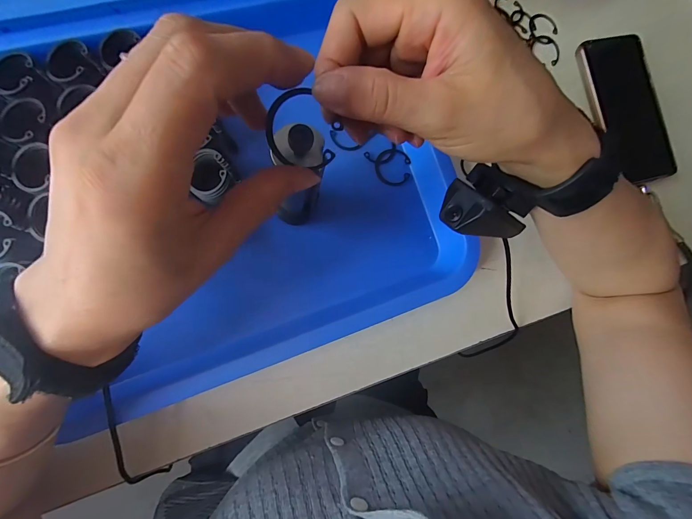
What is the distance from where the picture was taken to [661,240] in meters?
0.233

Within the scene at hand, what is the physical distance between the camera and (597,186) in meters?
0.175

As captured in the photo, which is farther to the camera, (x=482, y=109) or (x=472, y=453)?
(x=472, y=453)

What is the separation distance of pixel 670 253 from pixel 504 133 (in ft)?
0.668

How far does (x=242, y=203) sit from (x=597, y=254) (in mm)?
262

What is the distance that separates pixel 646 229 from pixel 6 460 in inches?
16.22

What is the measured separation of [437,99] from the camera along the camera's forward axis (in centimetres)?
13.4

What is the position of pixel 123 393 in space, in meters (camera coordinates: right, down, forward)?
(-0.162, 0.097, 0.236)

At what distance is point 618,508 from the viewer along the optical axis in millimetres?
181

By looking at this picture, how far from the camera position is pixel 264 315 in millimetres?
296

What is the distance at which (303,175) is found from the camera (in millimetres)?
151

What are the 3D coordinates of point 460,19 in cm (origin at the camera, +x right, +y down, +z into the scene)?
(4.4, -9.2, 12.5)

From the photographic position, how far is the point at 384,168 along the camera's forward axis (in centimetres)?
31.6

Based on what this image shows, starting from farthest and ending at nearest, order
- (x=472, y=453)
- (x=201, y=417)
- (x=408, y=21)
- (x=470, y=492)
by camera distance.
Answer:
(x=201, y=417) > (x=472, y=453) > (x=470, y=492) > (x=408, y=21)

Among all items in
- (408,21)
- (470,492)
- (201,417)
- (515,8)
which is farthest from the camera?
(515,8)

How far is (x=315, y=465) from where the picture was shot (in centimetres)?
24.7

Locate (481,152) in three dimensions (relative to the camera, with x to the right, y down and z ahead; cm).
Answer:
(6.3, -5.0, 15.2)

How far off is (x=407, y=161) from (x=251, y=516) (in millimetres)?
309

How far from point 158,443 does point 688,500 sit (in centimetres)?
33.8

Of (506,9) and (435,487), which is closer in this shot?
(435,487)

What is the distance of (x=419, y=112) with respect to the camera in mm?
137

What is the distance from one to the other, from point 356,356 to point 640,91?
43.3 centimetres
